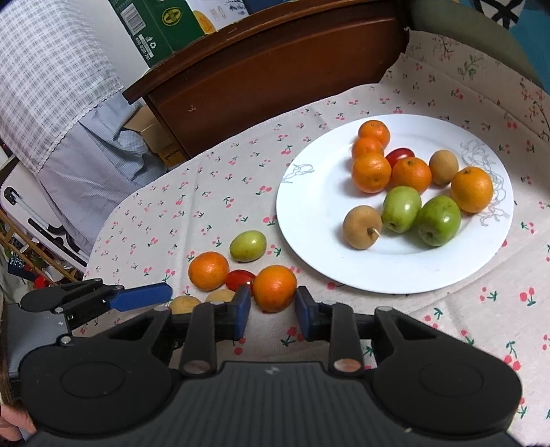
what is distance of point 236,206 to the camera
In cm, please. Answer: approximately 26.7 centimetres
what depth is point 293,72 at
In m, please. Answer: approximately 0.336 metres
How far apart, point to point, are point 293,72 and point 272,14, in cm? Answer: approximately 10.1 centimetres
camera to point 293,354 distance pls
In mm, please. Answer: approximately 148 millimetres
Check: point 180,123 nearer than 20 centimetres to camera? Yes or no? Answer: no
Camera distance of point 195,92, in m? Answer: approximately 0.362 metres
